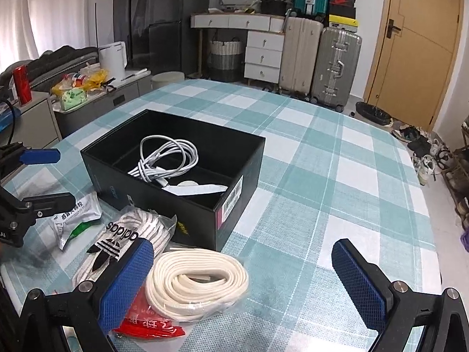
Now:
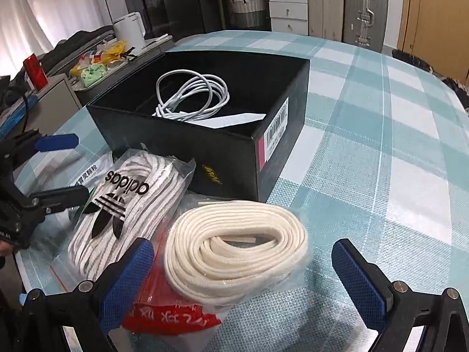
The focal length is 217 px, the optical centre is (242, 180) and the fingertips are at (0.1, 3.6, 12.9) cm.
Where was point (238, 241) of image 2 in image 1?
[198, 278]
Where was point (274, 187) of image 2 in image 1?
[228, 238]
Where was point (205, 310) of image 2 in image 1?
[175, 323]
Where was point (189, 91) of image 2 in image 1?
[166, 151]
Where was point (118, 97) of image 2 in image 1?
[105, 146]
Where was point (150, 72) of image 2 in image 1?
[132, 127]
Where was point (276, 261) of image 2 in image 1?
[225, 293]
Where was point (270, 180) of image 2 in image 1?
[225, 233]
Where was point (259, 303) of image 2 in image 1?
[215, 322]
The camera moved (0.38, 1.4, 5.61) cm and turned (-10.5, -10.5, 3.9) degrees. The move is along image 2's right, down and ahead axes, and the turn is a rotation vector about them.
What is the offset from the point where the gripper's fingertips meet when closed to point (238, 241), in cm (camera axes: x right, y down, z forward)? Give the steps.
In image 1: (198, 278)
Lens distortion: too large to triangulate
Depth ~ 13.5 cm
Right of the camera = (x - centre x) * depth / focal length = (238 - 242) * 13.5 / 217 = -0.2 cm
Down from the camera = (y - centre y) * depth / focal length = (241 - 180) * 13.5 / 217 = 3.8 cm
From the fingertips = (right, down, depth) - fingertips = (-0.2, 3.8, 13.5) - (0.1, 3.6, 12.9) = (-0.3, 0.2, 0.6) cm
Would closing now pinch that exact spot? yes
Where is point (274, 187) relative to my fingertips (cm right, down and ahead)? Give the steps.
In image 1: (228, 238)
Lens distortion: too large to triangulate
Depth ~ 18.3 cm
Right of the camera = (x - centre x) * depth / focal length = (274 - 242) * 18.3 / 217 = 2.7 cm
Down from the camera = (y - centre y) * depth / focal length = (187 - 180) * 18.3 / 217 = 0.6 cm
From the fingertips = (right, down, depth) - fingertips = (2.7, 0.6, 18.3) - (0.1, 3.6, 12.9) = (2.6, -3.0, 5.4) cm
Would closing now pinch that exact spot? no
